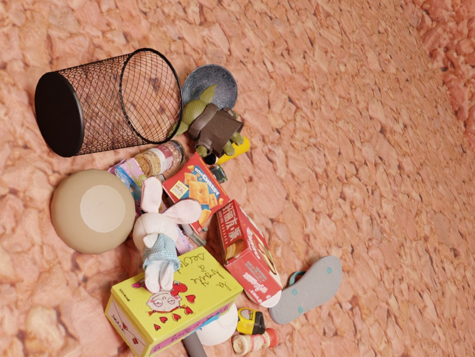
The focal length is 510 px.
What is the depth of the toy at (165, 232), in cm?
89.4
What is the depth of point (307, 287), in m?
1.212
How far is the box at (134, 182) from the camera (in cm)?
98.9
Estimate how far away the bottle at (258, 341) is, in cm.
107.2
